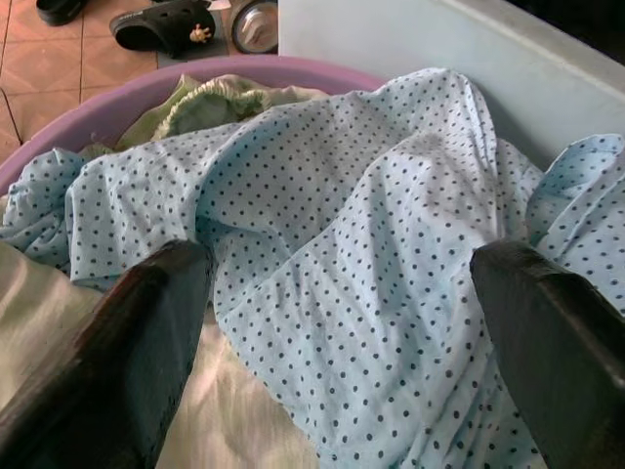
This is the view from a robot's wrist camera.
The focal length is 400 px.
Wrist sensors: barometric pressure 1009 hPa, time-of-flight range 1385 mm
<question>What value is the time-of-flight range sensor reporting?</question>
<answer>The time-of-flight range sensor is reporting 1385 mm.</answer>
<question>How far does pixel (x=463, y=164) lie from the point of view of this shot? Round it.</question>
<answer>It's 19 centimetres away.</answer>
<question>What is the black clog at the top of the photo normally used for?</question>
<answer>It is normally worn on the foot as a shoe.</answer>
<question>From where this photo was taken, how far away is pixel (x=580, y=328)? Round it.</question>
<answer>6 centimetres, roughly.</answer>
<question>Can you see whether pixel (x=86, y=29) or the blue dotted cloth at (x=371, y=245) is farther from the camera?</question>
<answer>Pixel (x=86, y=29) is farther.</answer>
<question>Give me the range from the camera to pixel (x=361, y=424). Round it.</question>
<answer>It's roughly 13 centimetres from the lens.</answer>
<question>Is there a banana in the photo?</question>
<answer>No, there isn't.</answer>
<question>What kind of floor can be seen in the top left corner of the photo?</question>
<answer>It is a floor of orange-brown tiles.</answer>
